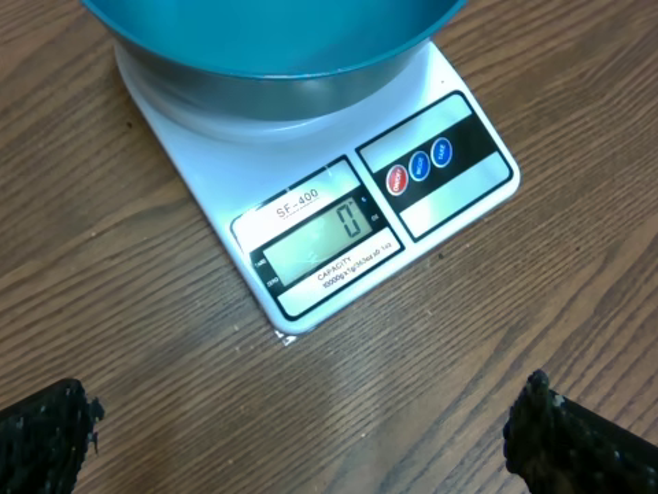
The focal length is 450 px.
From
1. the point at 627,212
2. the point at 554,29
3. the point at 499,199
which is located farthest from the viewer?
the point at 554,29

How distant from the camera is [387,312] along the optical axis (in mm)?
228

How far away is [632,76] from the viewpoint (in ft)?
0.91

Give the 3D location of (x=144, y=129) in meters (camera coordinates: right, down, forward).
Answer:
(-0.100, -0.064, 0.237)

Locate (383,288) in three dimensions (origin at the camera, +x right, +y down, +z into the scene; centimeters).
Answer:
(2.7, 2.1, 23.0)

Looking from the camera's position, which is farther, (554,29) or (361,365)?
(554,29)

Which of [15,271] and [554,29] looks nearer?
[15,271]

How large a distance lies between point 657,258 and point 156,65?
0.27 m

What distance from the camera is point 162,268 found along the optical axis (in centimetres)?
22.1

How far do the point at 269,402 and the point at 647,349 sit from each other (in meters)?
0.20

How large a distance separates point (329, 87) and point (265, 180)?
2.88 inches

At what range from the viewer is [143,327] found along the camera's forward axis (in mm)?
213

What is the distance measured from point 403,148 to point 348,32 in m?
0.06

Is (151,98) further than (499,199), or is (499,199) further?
(499,199)

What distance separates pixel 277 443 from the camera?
8.19 inches

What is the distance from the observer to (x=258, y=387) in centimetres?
21.3

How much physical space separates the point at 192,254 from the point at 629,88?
0.28 meters

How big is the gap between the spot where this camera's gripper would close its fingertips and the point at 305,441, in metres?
0.13

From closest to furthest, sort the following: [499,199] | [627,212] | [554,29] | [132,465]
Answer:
1. [132,465]
2. [499,199]
3. [627,212]
4. [554,29]

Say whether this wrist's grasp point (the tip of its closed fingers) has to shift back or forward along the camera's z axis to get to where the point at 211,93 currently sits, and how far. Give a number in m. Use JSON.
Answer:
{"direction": "forward", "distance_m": 0.064}

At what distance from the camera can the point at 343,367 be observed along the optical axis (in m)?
0.22

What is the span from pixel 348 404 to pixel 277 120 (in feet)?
0.45

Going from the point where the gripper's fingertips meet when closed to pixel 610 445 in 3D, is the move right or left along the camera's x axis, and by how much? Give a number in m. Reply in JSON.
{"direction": "right", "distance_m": 0.049}

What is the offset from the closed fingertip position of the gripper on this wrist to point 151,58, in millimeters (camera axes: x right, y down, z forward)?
(-53, -96, 49)

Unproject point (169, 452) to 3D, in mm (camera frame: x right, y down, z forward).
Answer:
(-74, 95, 202)

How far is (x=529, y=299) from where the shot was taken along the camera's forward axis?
23.8cm

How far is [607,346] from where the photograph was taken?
0.777 feet
